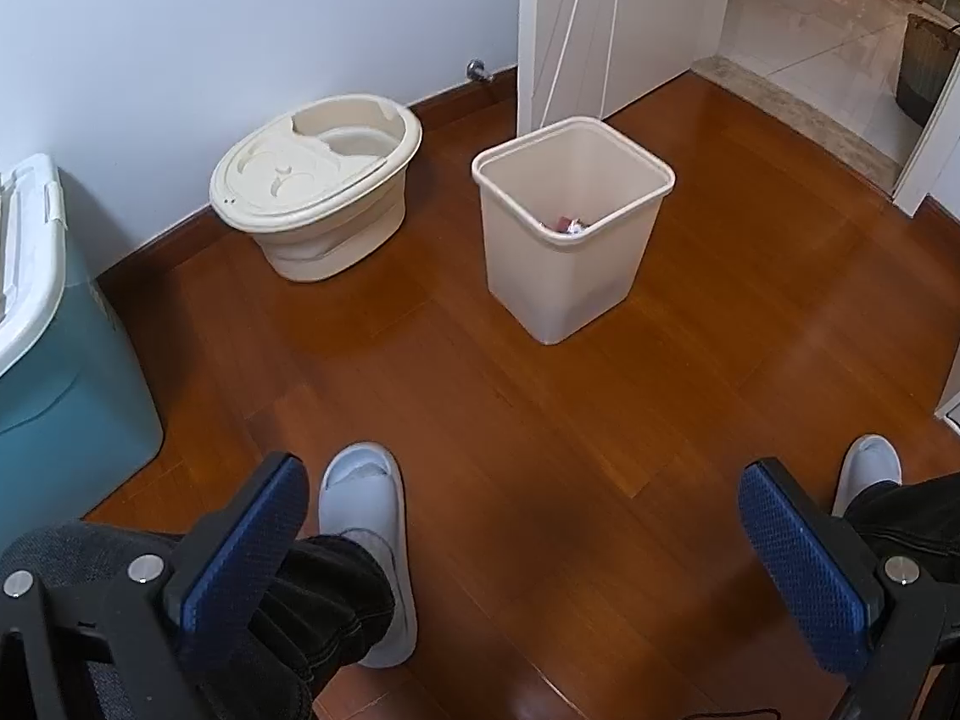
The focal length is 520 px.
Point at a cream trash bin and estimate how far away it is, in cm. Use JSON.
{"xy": [577, 170], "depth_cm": 84.4}
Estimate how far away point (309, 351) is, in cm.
80.5
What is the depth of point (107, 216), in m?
0.739
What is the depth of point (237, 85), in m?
0.789
